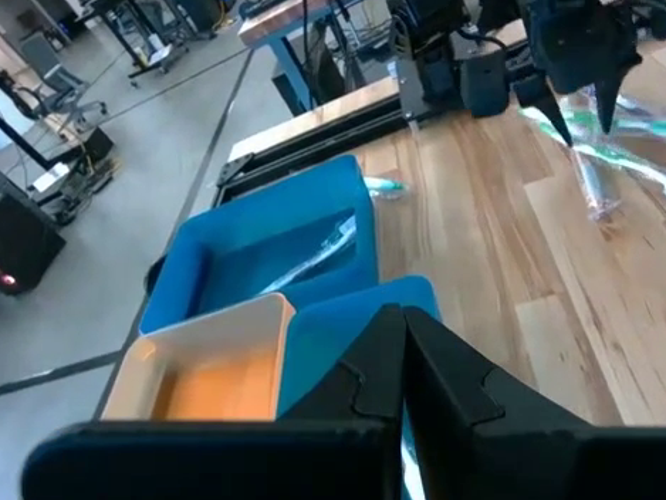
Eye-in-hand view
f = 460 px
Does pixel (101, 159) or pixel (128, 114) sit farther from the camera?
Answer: Pixel (128, 114).
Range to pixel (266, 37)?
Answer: 1.63 m.
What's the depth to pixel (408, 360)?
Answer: 0.08 m.
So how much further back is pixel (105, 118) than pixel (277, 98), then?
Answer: 1.90 m.
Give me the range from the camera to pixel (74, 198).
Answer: 4.06 m.
